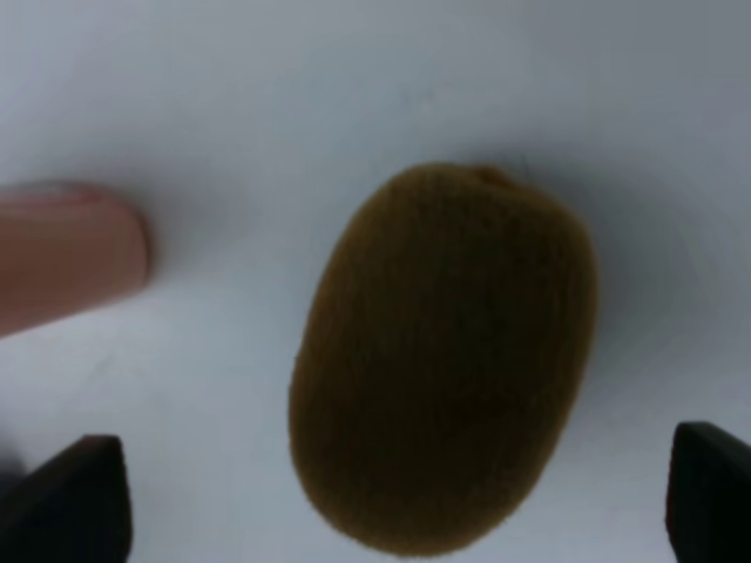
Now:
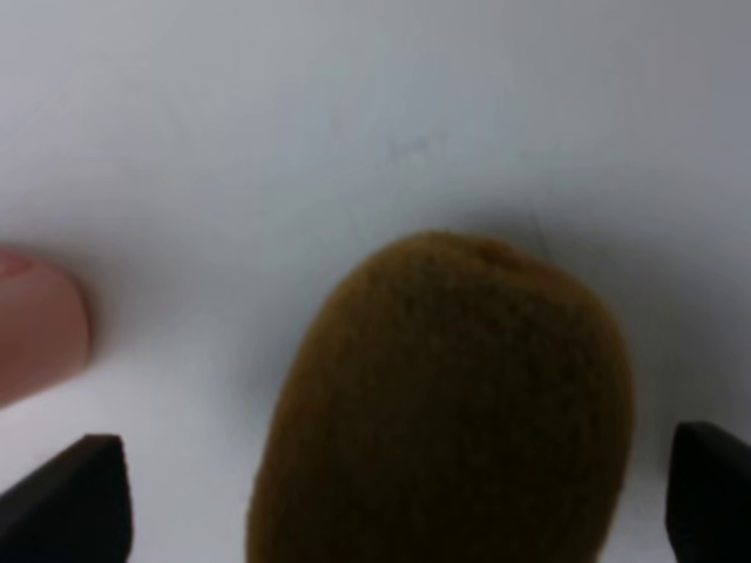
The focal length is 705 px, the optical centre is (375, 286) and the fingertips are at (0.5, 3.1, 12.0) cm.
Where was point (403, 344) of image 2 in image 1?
[417, 239]
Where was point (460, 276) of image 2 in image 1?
[463, 187]
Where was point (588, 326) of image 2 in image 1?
[562, 227]
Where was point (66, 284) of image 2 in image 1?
[129, 212]
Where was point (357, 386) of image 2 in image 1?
[382, 274]
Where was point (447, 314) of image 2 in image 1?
[452, 216]
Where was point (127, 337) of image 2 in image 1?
[181, 259]
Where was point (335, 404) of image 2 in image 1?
[364, 290]
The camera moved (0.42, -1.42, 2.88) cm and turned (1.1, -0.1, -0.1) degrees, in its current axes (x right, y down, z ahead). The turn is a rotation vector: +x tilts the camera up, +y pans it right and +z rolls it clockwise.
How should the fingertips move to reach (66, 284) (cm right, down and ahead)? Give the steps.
Match in image 1: (129, 212)
Lens distortion: small
With the camera's turn undone = (129, 212) rotated by (-1.1, 0.1, 0.1) degrees = (131, 225)
Parallax in x = 131 − 66 = 65 px
Pixels from centre = 131 − 375 = -244 px
Depth = (focal length × move right − pixels from centre × move ahead) / parallax = (705 × 0.42 − (-244) × 2.88) / 65 = (296.1 − (-702.72)) / 65 = 998.82 / 65 = 15.4 cm
Right of the camera = (x − centre x) × depth / focal length = (66 − 375) × 15.4 / 705 = -6.7 cm
Down from the camera = (y − centre y) × depth / focal length = (284 − 286) × 15.4 / 705 = 0.0 cm
Offset = (right, down, depth) − fingertips = (-6.7, 0.0, 15.4) − (0.5, 3.1, 12.0) = (-7.2, -3.1, 3.4) cm
Is that point where the fingertips would close? no
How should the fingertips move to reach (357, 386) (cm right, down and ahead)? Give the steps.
Match in image 1: (382, 274)
Lens distortion: small
With the camera's turn undone = (382, 274) rotated by (-1.1, 0.1, 0.1) degrees = (383, 288)
Parallax in y = 288 − 386 = -98 px
Pixels from centre = 288 − 286 = 2 px
Depth = (focal length × move down − pixels from centre × move ahead) / parallax = (705 × (-1.42) − 2 × 2.88) / (-98) = (-1001.1 − 5.76) / (-98) = -1006.86 / (-98) = 10.3 cm
Right of the camera = (x − centre x) × depth / focal length = (357 − 375) × 10.3 / 705 = -0.3 cm
Down from the camera = (y − centre y) × depth / focal length = (386 − 286) × 10.3 / 705 = 1.5 cm
Offset = (right, down, depth) − fingertips = (-0.3, 1.5, 10.3) − (0.5, 3.1, 12.0) = (-0.8, -1.6, -1.7) cm
Is that point where the fingertips would close? no
